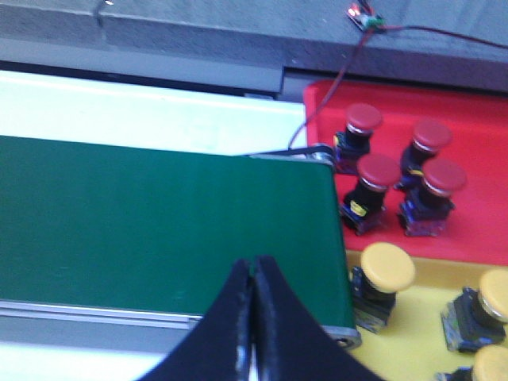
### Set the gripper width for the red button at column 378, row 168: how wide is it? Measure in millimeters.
It measures about 36 mm.

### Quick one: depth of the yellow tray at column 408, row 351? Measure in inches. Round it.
The camera is 12 in from the yellow tray at column 408, row 351.

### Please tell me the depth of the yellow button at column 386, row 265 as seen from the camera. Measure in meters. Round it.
Somewhere near 0.28 m.

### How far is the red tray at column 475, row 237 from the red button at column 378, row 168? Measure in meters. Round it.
Straight line: 0.14 m.

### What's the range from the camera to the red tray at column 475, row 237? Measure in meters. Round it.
Estimated at 0.40 m.

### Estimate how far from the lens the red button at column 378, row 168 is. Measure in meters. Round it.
Approximately 0.34 m.

